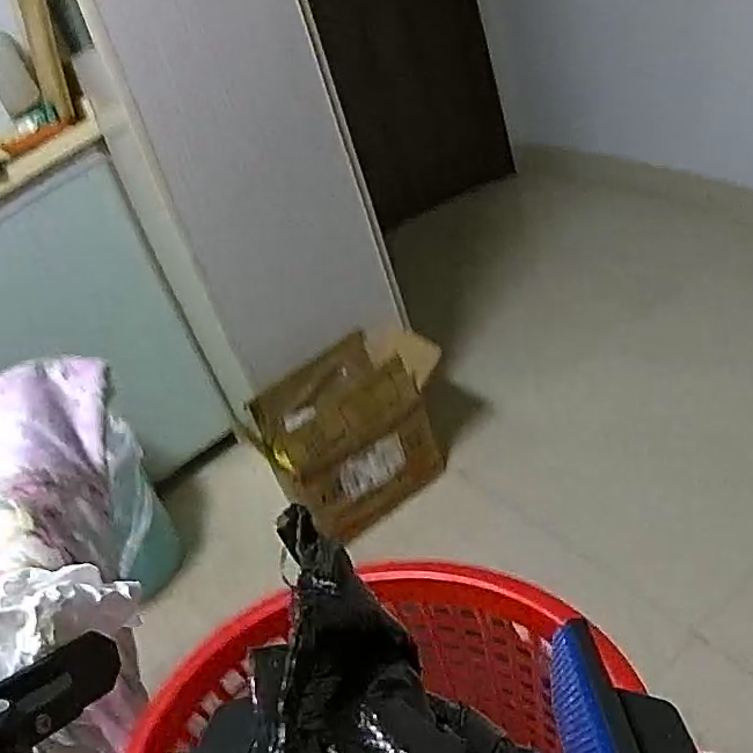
(1) What distance separates the cardboard box @ (345, 437) from the camera, in centimeters?
Solution: 114.3 cm.
(2) Verify: width of the cardboard box @ (345, 437) > 60 cm?
Solution: No
